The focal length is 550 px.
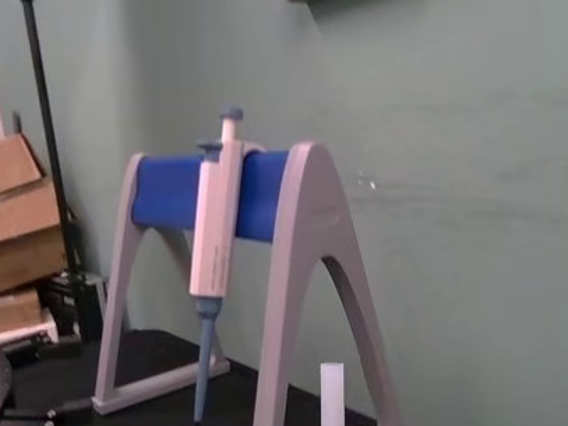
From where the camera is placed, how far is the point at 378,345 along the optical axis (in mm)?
438

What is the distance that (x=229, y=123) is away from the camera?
16.87 inches

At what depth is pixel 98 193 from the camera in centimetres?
165.4

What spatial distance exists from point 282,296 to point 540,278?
0.41 m

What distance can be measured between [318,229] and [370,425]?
23.7 cm

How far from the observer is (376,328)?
0.43 meters

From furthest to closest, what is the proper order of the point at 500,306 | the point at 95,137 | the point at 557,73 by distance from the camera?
the point at 95,137
the point at 500,306
the point at 557,73

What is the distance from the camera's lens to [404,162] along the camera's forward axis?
0.78 meters

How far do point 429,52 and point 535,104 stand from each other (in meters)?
0.16

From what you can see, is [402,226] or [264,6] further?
[264,6]

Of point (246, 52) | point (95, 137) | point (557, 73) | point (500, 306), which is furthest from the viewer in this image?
point (95, 137)

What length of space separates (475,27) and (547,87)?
0.391 feet

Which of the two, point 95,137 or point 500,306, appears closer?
point 500,306

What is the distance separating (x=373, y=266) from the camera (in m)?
0.85

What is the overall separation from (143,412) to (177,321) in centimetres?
88.8

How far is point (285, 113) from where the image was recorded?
956 millimetres

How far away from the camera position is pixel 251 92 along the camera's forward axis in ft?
3.33

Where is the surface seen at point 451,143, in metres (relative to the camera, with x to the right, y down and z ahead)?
(0.217, -0.090, 0.714)

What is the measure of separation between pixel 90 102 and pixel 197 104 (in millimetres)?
568

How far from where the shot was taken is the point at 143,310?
1.61 meters

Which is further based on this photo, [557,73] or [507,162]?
[507,162]

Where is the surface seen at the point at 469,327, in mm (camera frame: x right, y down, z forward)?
(252, 156, 731)

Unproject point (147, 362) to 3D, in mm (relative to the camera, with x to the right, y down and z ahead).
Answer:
(-184, 201, 731)
